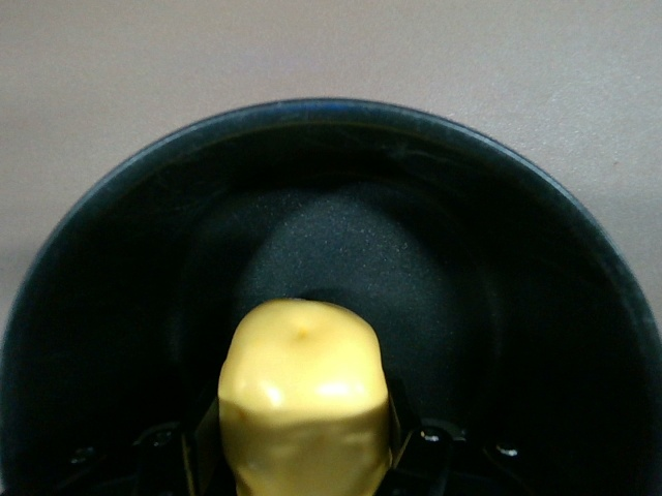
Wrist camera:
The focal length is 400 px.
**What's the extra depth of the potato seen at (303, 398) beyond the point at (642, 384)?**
Around 3.5 cm.

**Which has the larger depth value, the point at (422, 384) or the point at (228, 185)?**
The point at (422, 384).

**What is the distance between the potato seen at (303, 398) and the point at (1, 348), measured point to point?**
Around 8.5 cm.

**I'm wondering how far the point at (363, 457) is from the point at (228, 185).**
Around 11.0 cm.

